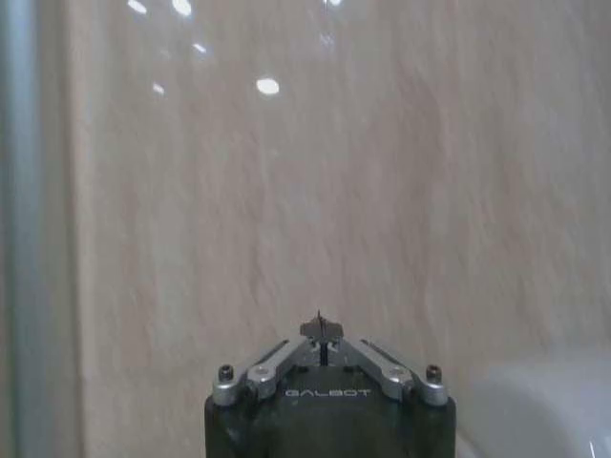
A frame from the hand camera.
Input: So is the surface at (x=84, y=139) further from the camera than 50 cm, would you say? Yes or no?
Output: no
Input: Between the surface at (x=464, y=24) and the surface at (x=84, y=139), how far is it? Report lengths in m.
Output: 0.410 m
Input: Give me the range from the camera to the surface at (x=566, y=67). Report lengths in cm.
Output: 33.9 cm
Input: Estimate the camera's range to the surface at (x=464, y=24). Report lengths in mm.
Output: 335 mm
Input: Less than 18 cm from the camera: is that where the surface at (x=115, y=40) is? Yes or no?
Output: no
